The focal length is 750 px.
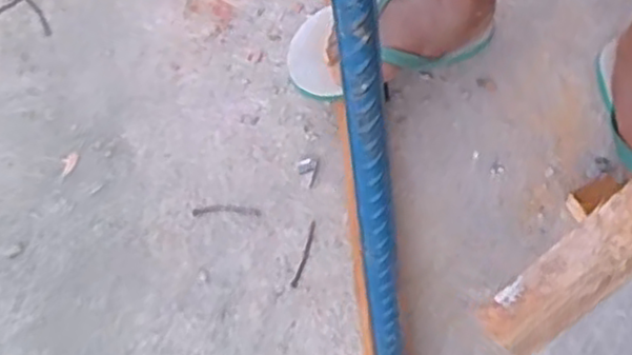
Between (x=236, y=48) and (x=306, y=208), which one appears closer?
(x=306, y=208)

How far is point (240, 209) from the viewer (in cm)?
84.9

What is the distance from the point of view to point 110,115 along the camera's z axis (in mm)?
927

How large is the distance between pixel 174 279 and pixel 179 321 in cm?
4.6

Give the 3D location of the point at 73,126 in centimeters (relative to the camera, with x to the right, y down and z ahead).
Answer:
(-29.3, -6.4, 92.4)

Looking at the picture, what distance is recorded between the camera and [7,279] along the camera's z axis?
848 mm

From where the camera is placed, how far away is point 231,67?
93.1cm

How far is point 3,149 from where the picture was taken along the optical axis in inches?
36.07

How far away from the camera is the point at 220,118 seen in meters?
0.905

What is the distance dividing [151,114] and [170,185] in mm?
103

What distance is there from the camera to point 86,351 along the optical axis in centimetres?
81.0

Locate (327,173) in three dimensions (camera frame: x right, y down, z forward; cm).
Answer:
(1.4, -0.7, 84.6)

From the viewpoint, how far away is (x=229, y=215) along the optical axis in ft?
2.780

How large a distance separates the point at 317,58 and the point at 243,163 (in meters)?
0.152

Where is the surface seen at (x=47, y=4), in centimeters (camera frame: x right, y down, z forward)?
(-35.9, -23.3, 100.5)

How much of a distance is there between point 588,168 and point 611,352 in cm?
19.4

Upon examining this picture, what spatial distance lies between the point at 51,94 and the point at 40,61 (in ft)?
0.186

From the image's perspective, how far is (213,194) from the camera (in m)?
0.863

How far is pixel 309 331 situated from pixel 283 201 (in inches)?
5.67
